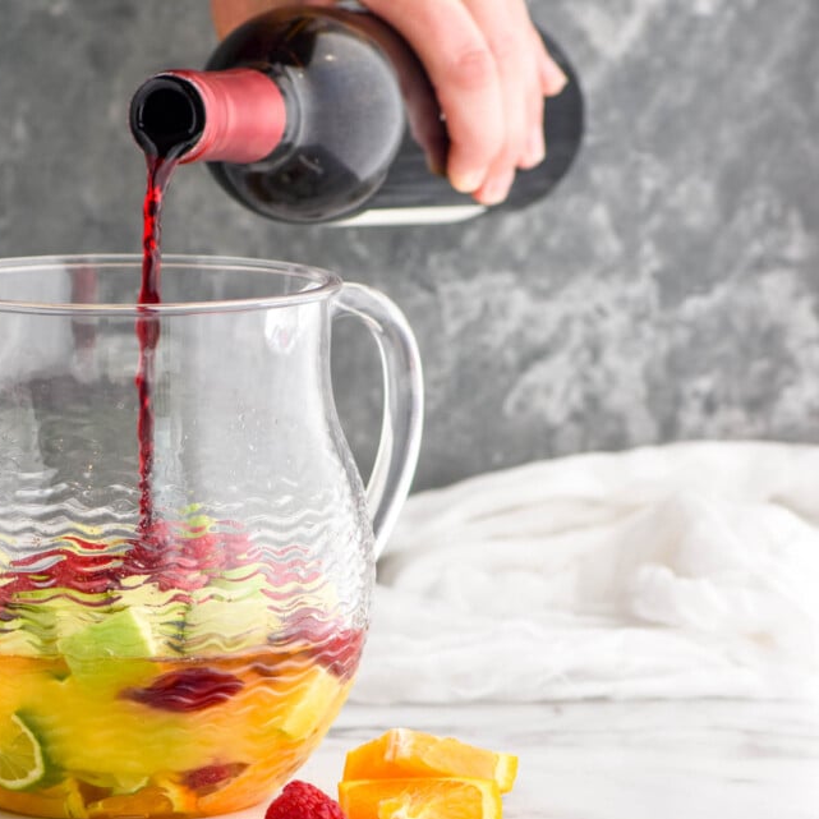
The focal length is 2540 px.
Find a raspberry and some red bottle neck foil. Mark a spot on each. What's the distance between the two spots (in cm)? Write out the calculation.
Raspberry: at (308, 815), depth ~ 79.5 cm
Red bottle neck foil: at (235, 115), depth ~ 86.0 cm
Difference across the image ~ 22.8 cm
Depth difference = 86.0 - 79.5 = 6.5 cm
Total distance = sqrt(difference across the image**2 + depth difference**2) = sqrt(22.8**2 + 6.5**2) = 23.7 cm
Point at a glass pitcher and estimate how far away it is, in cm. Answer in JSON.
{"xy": [133, 530], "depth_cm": 78.2}
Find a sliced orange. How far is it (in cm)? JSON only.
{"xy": [428, 759], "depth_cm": 83.5}
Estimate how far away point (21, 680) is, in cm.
77.5
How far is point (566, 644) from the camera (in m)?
1.01
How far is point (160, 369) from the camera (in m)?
0.79
